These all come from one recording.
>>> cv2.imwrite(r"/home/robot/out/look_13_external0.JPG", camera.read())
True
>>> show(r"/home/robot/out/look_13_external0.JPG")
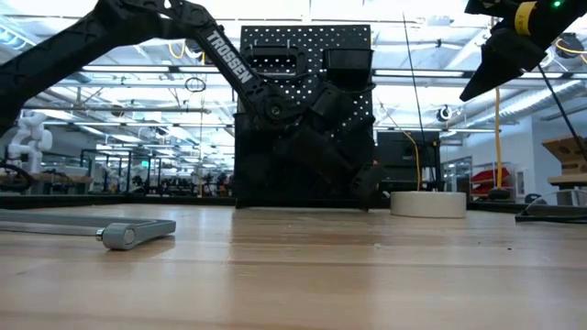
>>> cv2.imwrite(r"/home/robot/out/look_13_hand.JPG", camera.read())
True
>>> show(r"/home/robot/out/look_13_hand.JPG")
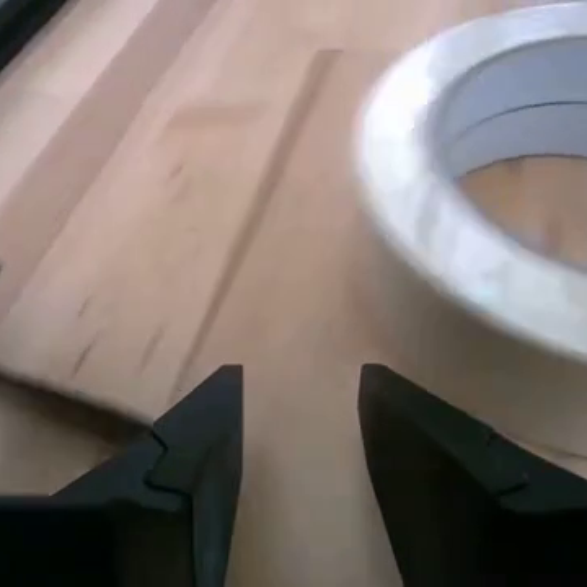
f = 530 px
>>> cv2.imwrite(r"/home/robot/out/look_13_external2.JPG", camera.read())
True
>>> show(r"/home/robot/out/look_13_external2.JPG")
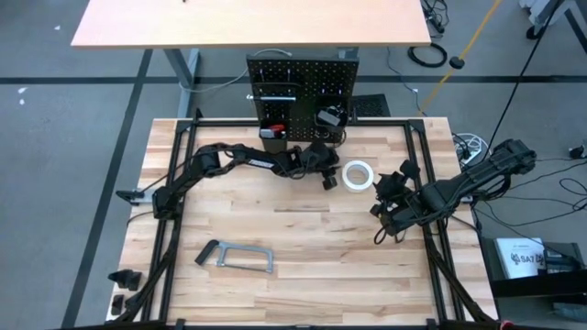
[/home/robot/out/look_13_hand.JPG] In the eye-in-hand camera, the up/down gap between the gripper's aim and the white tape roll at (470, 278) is 2.7 centimeters up.
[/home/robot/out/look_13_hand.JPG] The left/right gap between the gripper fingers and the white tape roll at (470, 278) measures 2.7 centimeters right.
